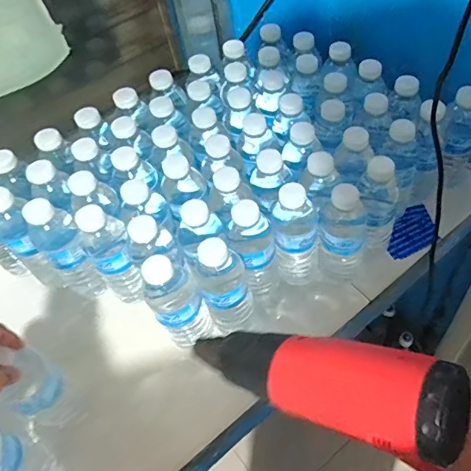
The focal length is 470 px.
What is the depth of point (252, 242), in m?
0.553
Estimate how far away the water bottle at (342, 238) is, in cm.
59.3
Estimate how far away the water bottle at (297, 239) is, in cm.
59.3
